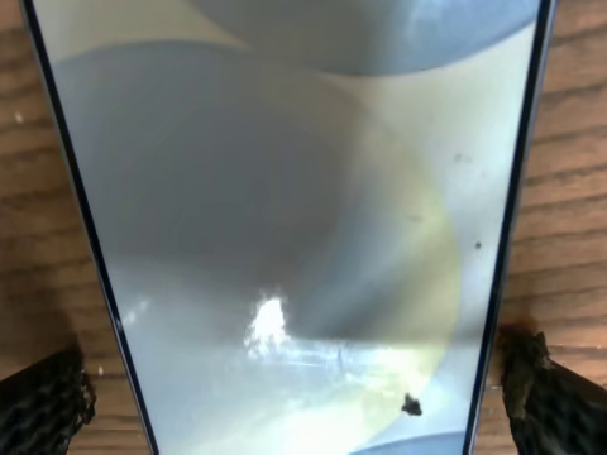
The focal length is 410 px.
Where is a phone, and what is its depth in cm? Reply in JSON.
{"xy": [297, 132], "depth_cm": 6.8}
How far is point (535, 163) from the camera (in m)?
0.075
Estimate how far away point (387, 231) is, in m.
0.076
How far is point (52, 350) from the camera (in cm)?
9.2
